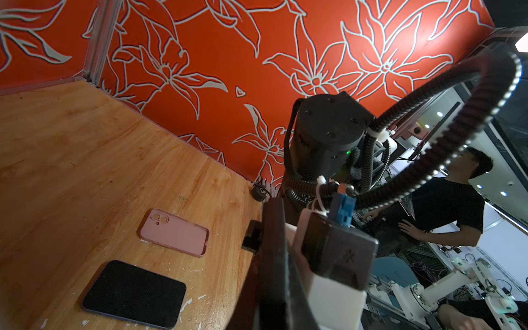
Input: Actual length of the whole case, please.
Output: 155 mm
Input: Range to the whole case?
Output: 437 mm
